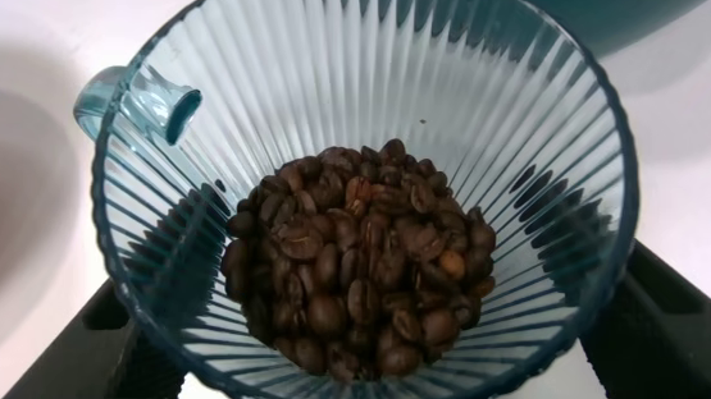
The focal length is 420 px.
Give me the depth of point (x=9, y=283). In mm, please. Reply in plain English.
Roughly 164 millimeters.
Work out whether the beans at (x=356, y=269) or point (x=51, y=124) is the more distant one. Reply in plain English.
The more distant is point (x=51, y=124).
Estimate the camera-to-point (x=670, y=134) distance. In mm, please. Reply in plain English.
Maybe 185 millimeters.
